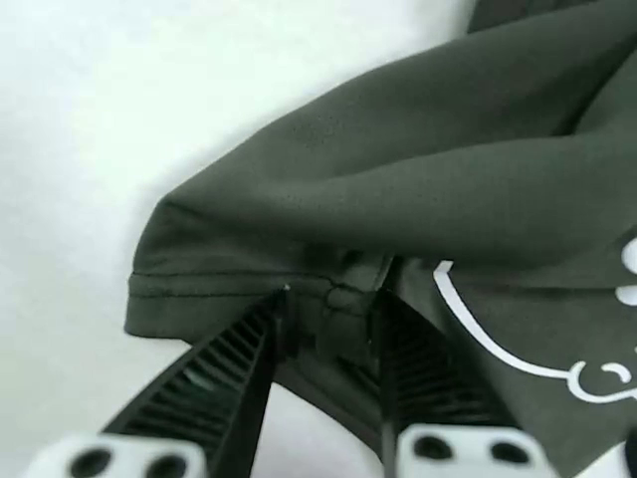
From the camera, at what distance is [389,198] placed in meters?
0.11

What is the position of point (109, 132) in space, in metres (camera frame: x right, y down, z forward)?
(-0.063, -0.033, 0.138)

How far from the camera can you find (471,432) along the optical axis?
0.08 m

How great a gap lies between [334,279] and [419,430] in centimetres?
6.5

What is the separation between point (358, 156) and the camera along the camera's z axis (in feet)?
0.41

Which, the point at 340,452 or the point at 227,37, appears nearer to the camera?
the point at 227,37

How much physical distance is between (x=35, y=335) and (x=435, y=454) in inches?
6.01

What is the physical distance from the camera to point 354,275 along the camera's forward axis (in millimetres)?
135

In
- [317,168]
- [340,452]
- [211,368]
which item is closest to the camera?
[211,368]

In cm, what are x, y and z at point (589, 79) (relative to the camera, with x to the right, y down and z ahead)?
(7.1, -4.2, 11.7)

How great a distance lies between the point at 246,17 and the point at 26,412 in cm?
17.2

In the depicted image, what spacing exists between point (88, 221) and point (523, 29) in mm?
140

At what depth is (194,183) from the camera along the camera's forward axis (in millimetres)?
130

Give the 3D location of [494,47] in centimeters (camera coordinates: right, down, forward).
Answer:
(4.4, -4.8, 11.3)

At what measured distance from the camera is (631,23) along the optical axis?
0.11 meters

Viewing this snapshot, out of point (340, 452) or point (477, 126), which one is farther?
point (340, 452)

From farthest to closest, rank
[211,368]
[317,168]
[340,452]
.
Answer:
[340,452]
[317,168]
[211,368]

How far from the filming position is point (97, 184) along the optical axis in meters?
0.14

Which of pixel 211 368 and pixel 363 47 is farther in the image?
pixel 363 47

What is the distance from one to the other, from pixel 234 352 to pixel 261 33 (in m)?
0.09

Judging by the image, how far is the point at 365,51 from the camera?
0.417ft

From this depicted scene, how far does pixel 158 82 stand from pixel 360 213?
0.07 metres

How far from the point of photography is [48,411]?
17.9 centimetres
